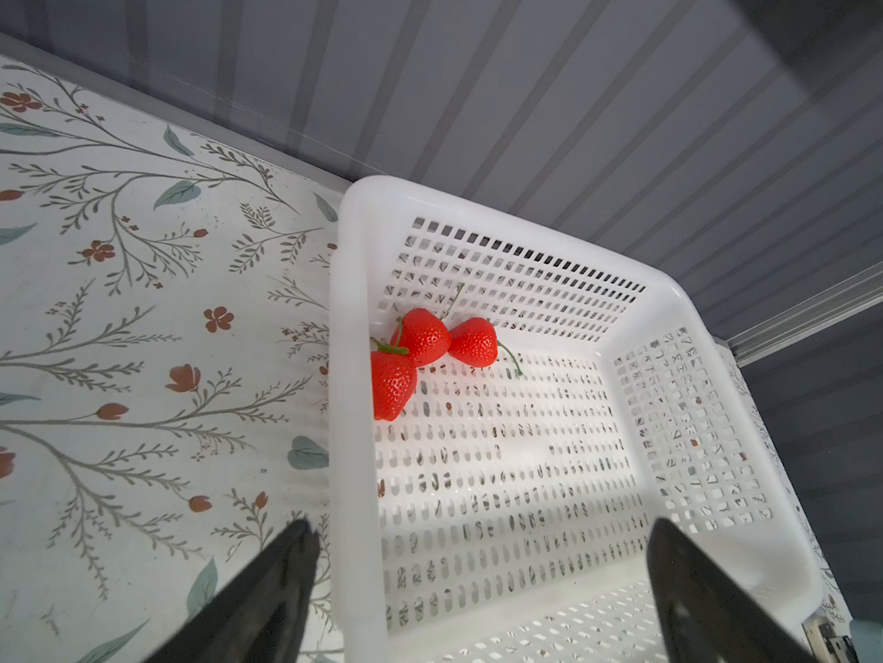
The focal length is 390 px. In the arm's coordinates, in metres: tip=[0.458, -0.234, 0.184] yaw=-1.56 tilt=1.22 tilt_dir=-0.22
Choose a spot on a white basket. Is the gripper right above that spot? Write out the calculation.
White basket: at (500, 499)
Going straight down, the gripper lands at: (377, 577)
Gap right in the image ≈ 0.119 m
Gap up in the image ≈ 0.064 m
Image right, in the arm's axes = (cos(yaw), sin(yaw)) = (cos(-1.56), sin(-1.56)) = (0.011, -1.000)
Image up, in the arm's axes = (-sin(yaw), cos(yaw)) = (1.000, 0.011)
Move = gap right * image right + gap up * image up = 0.119 * (0.011, -1.000) + 0.064 * (1.000, 0.011) = (0.065, -0.118) m
Target = tip + move = (0.458, -0.234) + (0.065, -0.118) = (0.523, -0.352) m
Distance to move = sqrt(0.065^2 + (-0.118)^2) = 0.135 m
Lined up (within 0.02 m)? 0.135 >= 0.02, so no
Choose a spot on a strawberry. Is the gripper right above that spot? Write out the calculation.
Strawberry: at (423, 334)
Going straight down, the gripper lands at: (377, 577)
Gap right in the image ≈ 0.028 m
Gap up in the image ≈ 0.143 m
Image right, in the arm's axes = (cos(yaw), sin(yaw)) = (cos(-1.56), sin(-1.56)) = (0.011, -1.000)
Image up, in the arm's axes = (-sin(yaw), cos(yaw)) = (1.000, 0.011)
Move = gap right * image right + gap up * image up = 0.028 * (0.011, -1.000) + 0.143 * (1.000, 0.011) = (0.143, -0.026) m
Target = tip + move = (0.458, -0.234) + (0.143, -0.026) = (0.601, -0.260) m
Distance to move = sqrt(0.143^2 + (-0.026)^2) = 0.145 m
Lined up (within 0.02 m)? 0.145 >= 0.02, so no
